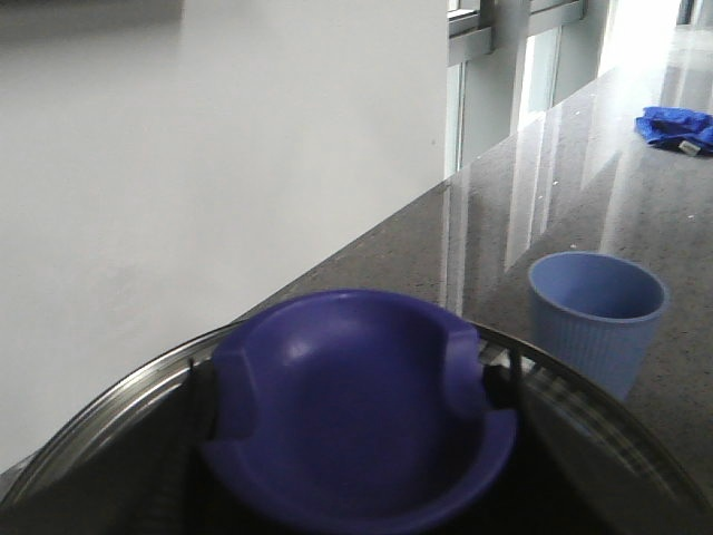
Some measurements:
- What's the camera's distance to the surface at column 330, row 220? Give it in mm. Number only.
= 574
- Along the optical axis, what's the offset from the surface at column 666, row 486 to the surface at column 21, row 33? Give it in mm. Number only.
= 158
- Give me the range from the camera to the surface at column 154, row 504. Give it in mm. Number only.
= 69
